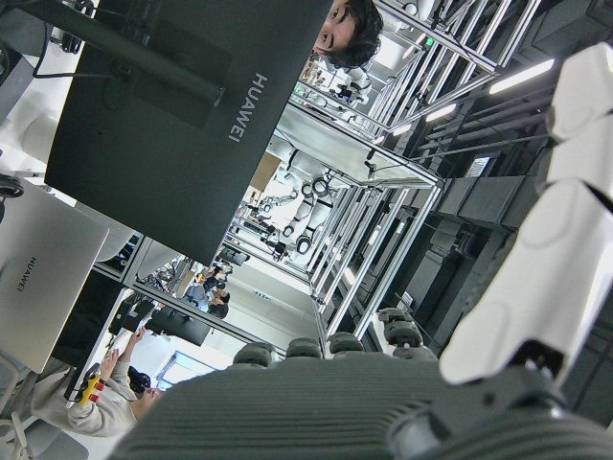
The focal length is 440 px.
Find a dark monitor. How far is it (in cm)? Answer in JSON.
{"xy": [146, 152], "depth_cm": 70.4}
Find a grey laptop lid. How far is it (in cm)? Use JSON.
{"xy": [50, 241], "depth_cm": 83.2}
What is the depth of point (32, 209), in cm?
83.2
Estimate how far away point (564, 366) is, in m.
0.094
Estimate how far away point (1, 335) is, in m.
0.856
